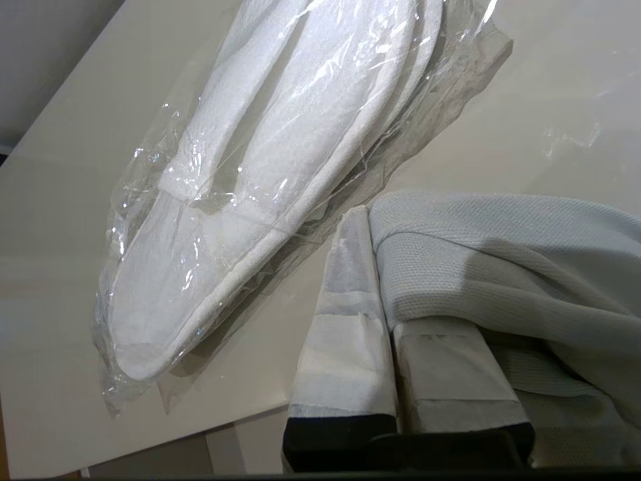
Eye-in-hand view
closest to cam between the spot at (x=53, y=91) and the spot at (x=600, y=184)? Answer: The spot at (x=600, y=184) is nearer the lens.
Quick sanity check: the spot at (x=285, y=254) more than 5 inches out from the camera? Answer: Yep
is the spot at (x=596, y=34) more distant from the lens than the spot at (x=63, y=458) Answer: Nope
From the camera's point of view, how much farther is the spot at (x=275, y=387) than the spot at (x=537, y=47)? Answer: Around 2.9 inches deeper.
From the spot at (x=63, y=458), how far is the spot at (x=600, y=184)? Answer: That's roughly 19.8 inches.
